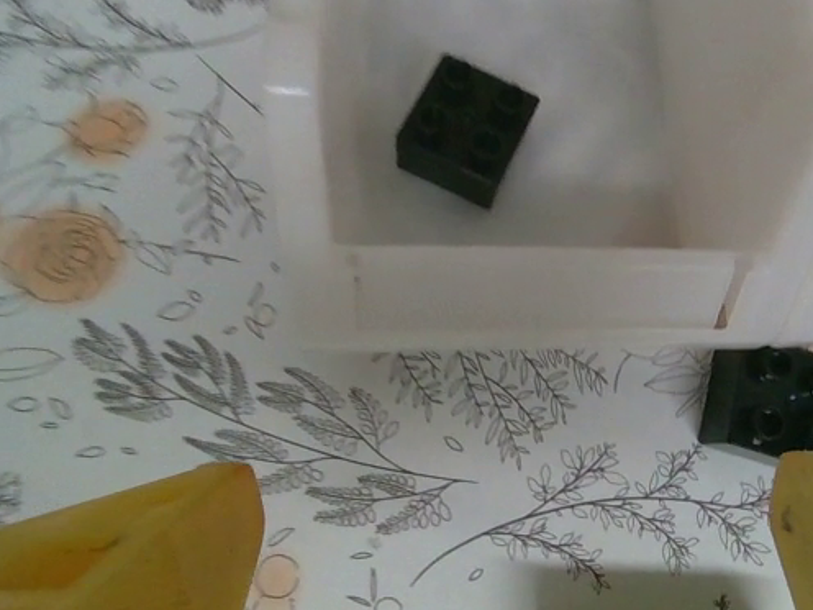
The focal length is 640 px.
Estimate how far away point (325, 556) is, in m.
0.163
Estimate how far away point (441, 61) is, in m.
0.184
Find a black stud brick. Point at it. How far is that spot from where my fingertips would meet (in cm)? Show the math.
Where the fingertips would meet: pixel (516, 490), depth ≈ 9.4 cm
Black stud brick: pixel (772, 399), depth ≈ 17.2 cm
Ahead = object depth − fingertip depth = 17.2 − 9.4 = 7.8 cm
Right of the fingertips ≈ 7.1 cm
Down from the fingertips ≈ 0.4 cm
Total distance = √(ahead² + right² + down²) = √(7.8² + 7.1² + 0.4²) = 10.6 cm
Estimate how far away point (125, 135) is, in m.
0.187
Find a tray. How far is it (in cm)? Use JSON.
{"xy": [517, 292], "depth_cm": 15.0}
